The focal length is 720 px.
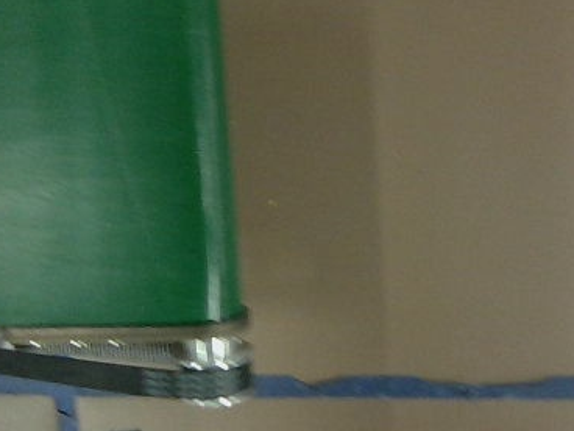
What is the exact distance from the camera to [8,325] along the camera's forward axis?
0.251m

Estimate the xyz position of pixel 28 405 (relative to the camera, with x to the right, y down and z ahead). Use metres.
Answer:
(-0.117, 0.086, 0.335)

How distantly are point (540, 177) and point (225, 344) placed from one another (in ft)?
0.461

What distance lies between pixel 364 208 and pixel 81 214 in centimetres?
11.4

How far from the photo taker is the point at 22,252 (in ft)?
0.808

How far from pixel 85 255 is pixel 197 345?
4.8 cm

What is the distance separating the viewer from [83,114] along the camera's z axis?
9.33 inches

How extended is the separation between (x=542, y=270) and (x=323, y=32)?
0.131 m

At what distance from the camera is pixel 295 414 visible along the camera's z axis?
1.037 feet

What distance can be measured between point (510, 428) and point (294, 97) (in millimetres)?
165

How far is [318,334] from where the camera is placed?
1.013 feet

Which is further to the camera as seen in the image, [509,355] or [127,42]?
[509,355]

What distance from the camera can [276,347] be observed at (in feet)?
1.025

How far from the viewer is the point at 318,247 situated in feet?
0.993

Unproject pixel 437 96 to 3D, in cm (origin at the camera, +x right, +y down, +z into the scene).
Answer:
(6.0, -4.8, 28.5)

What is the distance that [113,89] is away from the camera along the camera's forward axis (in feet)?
0.769

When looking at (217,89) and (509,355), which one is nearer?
(217,89)

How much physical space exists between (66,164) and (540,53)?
182 millimetres

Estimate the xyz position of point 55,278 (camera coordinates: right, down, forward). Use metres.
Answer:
(-0.078, 0.021, 0.246)

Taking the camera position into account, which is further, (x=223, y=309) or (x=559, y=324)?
(x=559, y=324)

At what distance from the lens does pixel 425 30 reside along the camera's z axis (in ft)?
0.924
